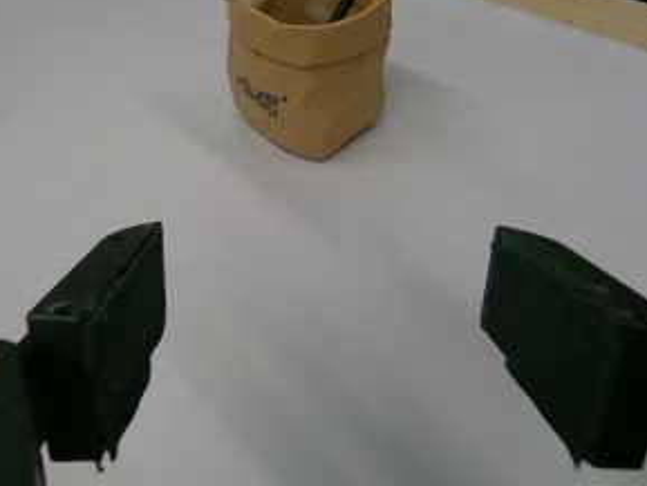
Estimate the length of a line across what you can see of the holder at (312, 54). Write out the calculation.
Actual size ~ 7.8 cm
Edges: (227, 54), (386, 54)
Size in pixels = 386 - 227 = 159 px
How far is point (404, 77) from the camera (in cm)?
29.4
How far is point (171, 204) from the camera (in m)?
0.25
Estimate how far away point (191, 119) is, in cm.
28.7
